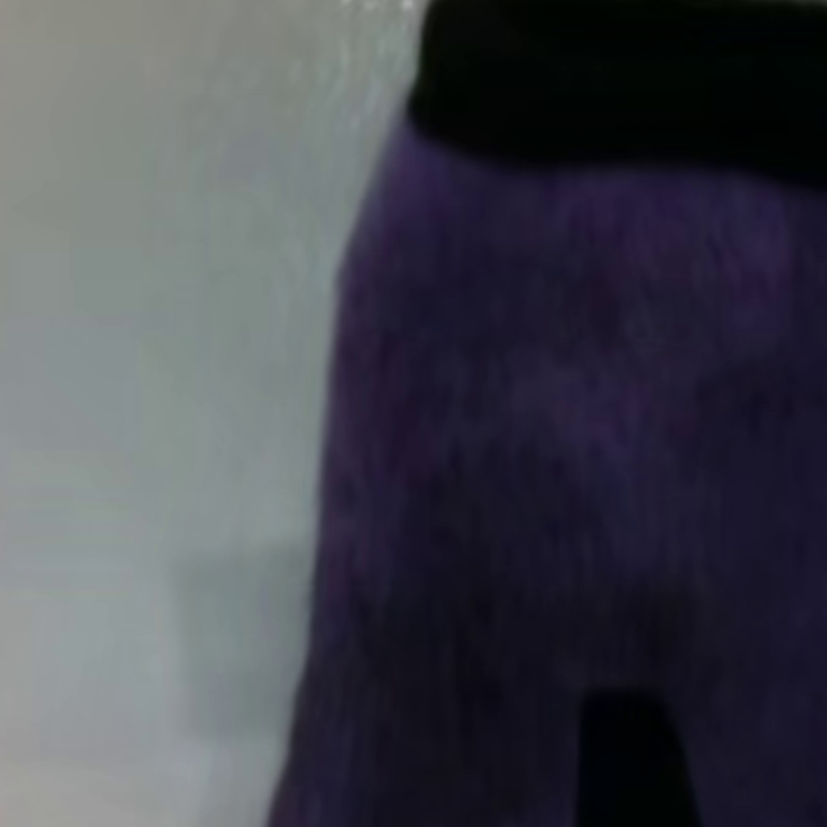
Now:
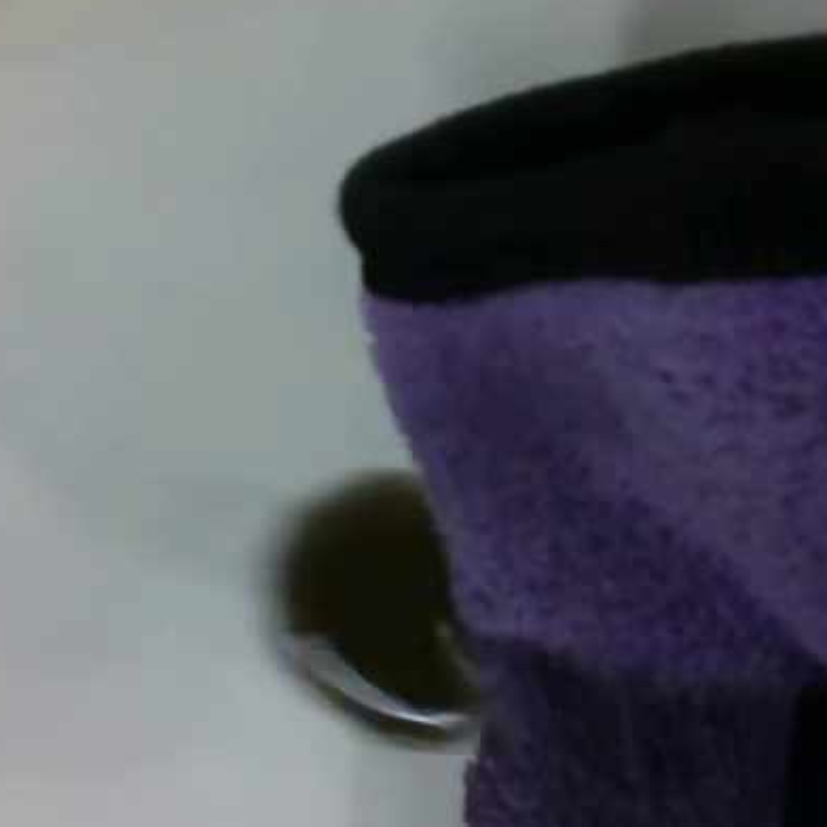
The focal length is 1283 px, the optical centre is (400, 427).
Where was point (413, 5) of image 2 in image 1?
out of view
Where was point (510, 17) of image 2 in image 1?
out of view
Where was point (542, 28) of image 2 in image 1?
out of view
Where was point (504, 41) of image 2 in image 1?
out of view
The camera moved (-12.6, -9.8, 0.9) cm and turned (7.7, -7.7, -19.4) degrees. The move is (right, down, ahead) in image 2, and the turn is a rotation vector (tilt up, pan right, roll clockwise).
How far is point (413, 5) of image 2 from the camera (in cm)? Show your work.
Match in image 1: out of view, so can't triangulate
Depth by eye ≈ 12.6 cm
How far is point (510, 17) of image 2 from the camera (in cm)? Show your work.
Match in image 1: out of view, so can't triangulate
Depth by eye ≈ 12.5 cm
